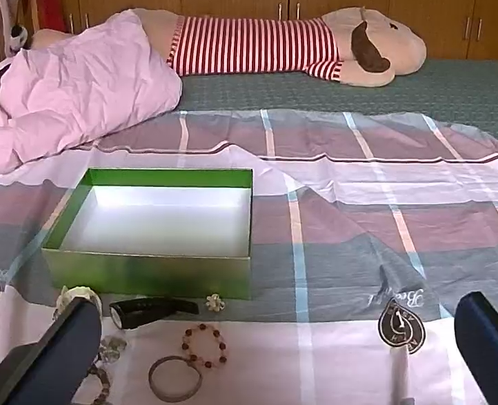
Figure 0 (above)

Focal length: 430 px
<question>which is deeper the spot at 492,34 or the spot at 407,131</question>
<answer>the spot at 492,34</answer>
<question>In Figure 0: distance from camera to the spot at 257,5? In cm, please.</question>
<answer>138.4 cm</answer>
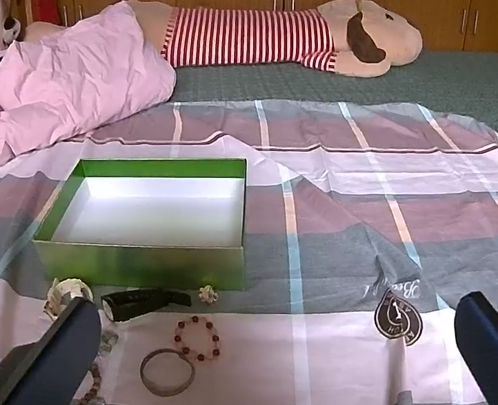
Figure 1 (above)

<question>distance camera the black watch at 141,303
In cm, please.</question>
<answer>49.7 cm</answer>
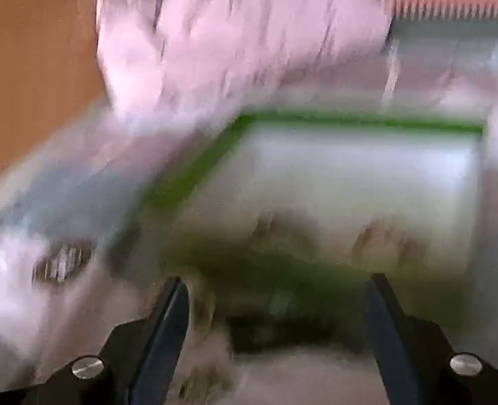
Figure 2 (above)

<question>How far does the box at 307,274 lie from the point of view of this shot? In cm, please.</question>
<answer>29.5 cm</answer>
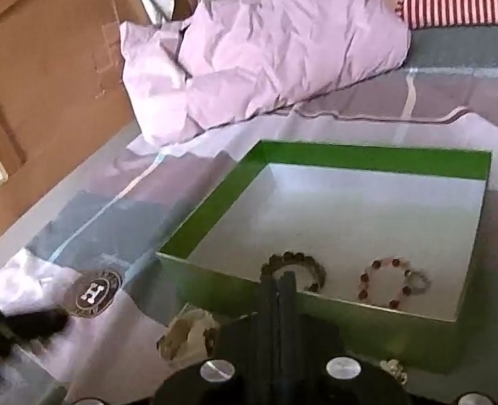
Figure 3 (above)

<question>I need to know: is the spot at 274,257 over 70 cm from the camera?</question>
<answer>no</answer>
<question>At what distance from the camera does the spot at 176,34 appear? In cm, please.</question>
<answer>82.3 cm</answer>
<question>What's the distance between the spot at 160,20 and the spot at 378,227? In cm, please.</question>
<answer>69.6 cm</answer>
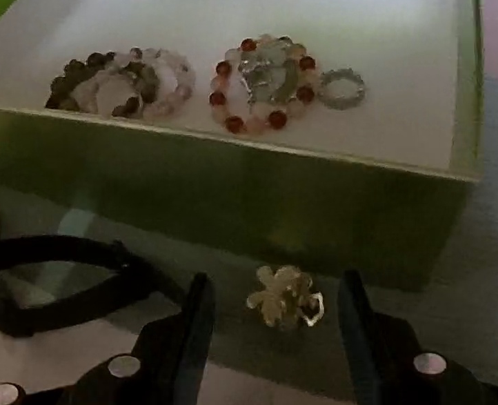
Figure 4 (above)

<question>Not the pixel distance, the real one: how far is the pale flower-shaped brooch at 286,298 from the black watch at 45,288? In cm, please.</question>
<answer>10.3 cm</answer>
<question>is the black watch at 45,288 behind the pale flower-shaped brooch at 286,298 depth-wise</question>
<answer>yes</answer>
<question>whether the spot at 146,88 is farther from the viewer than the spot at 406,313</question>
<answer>yes</answer>
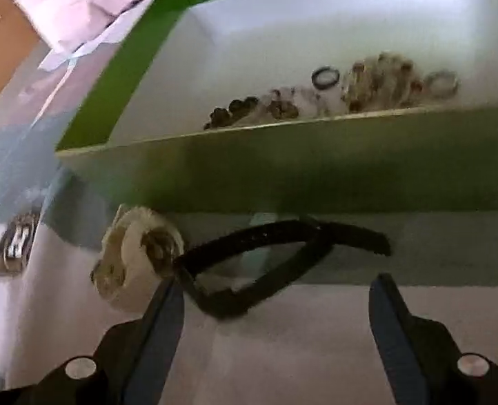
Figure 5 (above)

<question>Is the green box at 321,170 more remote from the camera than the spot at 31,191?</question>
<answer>no</answer>
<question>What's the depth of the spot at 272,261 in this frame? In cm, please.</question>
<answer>22.1 cm</answer>
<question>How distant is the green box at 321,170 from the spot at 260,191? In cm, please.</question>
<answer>4.3 cm</answer>
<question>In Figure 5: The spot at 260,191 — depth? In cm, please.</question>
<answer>22.3 cm</answer>
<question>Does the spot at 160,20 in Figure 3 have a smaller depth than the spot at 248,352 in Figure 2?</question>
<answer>no</answer>
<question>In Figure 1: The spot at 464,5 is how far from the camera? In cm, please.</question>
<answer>139.1 cm</answer>
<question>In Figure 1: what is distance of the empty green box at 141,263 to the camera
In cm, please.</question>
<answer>50.4 cm</answer>
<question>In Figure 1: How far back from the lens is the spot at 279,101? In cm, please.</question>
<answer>100.8 cm</answer>
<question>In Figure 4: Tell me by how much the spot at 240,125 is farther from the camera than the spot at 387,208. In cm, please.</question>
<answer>8.9 cm</answer>
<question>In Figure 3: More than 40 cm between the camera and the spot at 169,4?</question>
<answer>yes</answer>
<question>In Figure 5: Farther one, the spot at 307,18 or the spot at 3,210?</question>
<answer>the spot at 3,210</answer>
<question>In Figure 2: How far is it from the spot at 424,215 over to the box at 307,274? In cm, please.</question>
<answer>15.2 cm</answer>
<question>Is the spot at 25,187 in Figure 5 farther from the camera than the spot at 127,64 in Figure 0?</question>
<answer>no</answer>
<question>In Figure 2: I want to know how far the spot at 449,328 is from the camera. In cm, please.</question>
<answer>26.3 cm</answer>
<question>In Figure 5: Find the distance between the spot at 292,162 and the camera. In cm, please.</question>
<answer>19.1 cm</answer>
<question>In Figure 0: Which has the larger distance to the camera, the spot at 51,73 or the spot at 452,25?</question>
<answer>the spot at 452,25</answer>
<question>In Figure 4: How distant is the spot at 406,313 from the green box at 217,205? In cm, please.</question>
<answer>7.1 cm</answer>
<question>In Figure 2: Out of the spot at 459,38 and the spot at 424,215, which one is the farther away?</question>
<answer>the spot at 459,38</answer>
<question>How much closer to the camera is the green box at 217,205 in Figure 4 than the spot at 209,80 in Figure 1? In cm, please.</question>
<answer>102.8 cm</answer>
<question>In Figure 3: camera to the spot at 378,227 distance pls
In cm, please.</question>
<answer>43.2 cm</answer>
